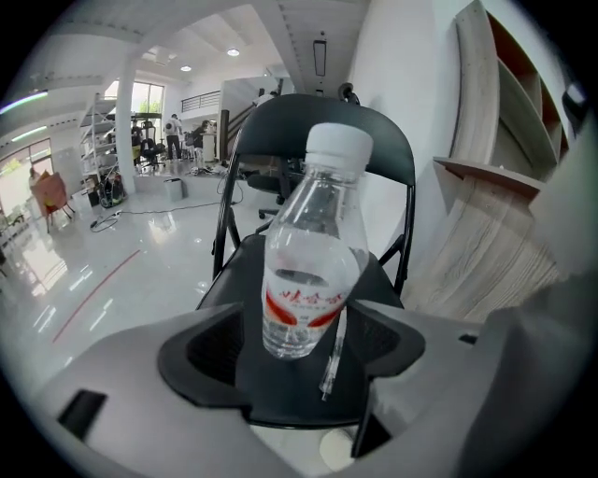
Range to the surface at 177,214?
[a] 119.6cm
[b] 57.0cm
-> [a] 119.6cm
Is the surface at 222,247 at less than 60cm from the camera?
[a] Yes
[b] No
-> [a] Yes
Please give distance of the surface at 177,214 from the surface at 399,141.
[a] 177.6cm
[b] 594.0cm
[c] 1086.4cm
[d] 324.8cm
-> [a] 177.6cm
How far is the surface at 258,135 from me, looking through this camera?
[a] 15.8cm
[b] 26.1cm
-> [b] 26.1cm
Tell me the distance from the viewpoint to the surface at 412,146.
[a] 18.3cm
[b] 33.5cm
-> [b] 33.5cm
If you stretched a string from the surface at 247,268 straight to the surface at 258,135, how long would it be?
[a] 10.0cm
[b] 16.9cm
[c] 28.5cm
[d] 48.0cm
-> [c] 28.5cm
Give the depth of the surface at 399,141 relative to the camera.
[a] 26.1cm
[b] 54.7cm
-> [a] 26.1cm
